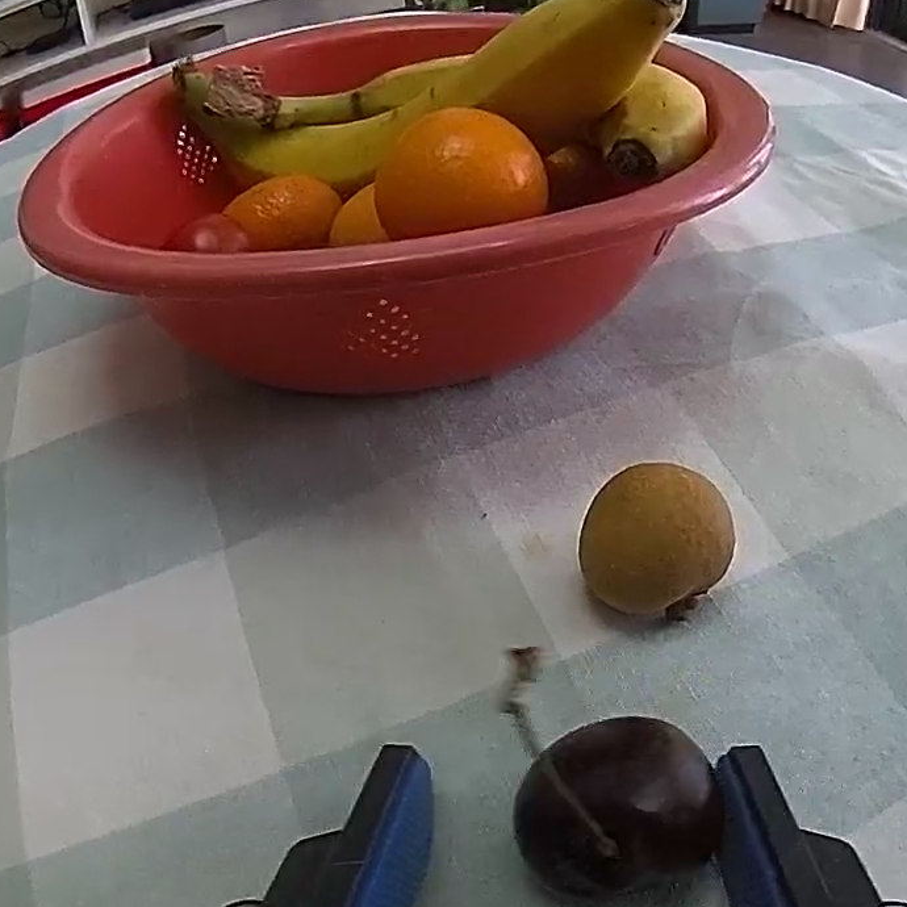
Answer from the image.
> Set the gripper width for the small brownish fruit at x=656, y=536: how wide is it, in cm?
approximately 2.7 centimeters
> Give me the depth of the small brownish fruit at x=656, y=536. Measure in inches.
approximately 5.5 inches
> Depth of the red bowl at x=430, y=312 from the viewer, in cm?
approximately 14.9 centimeters
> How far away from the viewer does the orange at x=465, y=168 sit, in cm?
approximately 15.5 centimeters
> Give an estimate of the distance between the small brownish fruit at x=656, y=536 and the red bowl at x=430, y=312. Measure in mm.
approximately 61 millimeters
